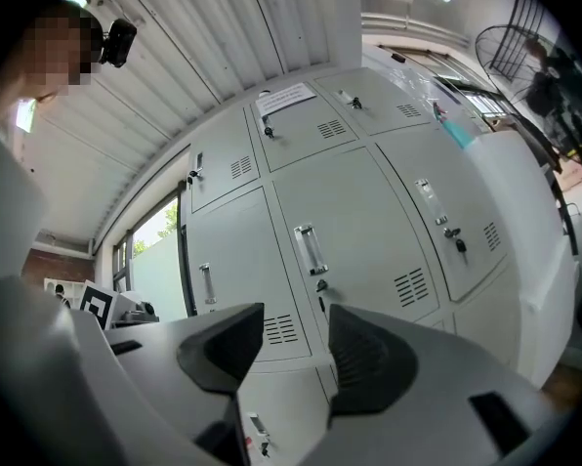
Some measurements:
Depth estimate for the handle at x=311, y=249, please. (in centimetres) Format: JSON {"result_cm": 30.6}
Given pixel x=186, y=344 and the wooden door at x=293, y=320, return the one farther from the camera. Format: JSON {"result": null}
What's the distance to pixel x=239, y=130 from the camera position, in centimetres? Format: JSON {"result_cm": 46.9}
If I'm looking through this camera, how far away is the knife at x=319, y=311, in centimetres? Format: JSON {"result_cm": null}
